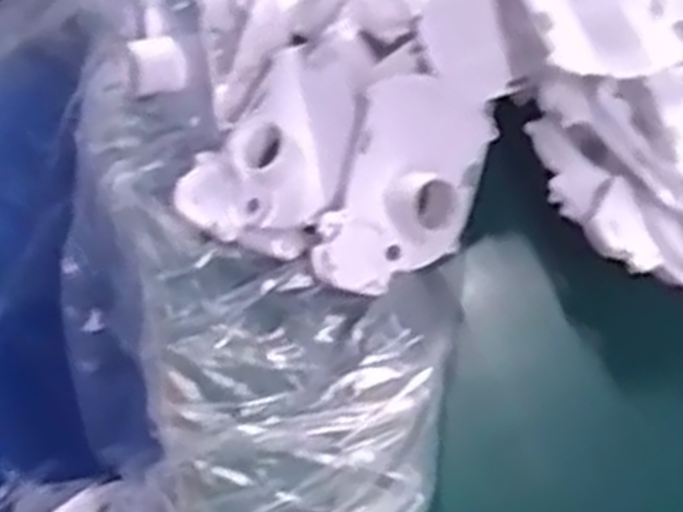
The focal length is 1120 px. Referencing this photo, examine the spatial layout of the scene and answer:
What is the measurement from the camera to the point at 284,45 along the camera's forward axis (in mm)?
530

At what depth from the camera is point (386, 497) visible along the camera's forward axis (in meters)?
0.442

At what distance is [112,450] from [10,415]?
1.205 ft

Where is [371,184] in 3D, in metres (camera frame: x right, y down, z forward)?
(0.013, -0.032, 0.493)

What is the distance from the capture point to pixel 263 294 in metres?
0.506

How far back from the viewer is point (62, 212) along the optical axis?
2.152ft

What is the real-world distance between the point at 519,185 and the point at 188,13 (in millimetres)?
183

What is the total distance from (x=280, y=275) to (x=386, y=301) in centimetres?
5.0

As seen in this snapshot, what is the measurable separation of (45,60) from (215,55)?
105mm

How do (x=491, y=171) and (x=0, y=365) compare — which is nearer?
(x=491, y=171)

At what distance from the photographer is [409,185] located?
0.493m

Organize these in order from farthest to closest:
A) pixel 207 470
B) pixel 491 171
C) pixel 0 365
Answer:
pixel 0 365 > pixel 491 171 > pixel 207 470

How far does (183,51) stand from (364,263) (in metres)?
0.148

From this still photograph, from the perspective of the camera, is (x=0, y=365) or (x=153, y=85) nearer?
(x=153, y=85)

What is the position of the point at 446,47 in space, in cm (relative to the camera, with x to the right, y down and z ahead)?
(4.9, -9.8, 51.6)

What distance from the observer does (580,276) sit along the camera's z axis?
506 millimetres

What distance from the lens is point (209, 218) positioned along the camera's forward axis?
1.728 feet

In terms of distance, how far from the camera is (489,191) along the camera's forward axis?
0.524m

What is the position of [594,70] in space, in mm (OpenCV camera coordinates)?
(109, -80, 473)

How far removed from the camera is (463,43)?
515 mm

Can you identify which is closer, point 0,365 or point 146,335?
point 146,335

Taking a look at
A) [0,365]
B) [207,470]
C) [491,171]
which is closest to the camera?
[207,470]

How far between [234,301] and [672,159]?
0.658 feet
